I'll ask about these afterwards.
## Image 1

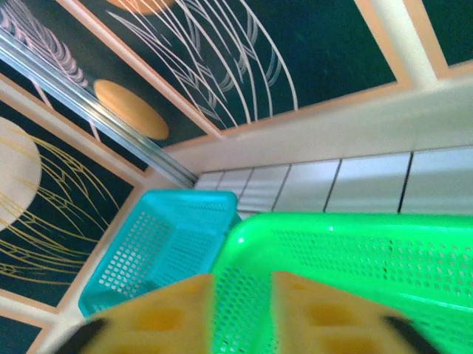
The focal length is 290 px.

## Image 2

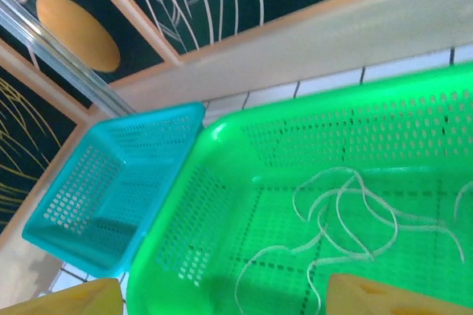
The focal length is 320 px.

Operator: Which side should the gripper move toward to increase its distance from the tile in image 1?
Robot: Left.
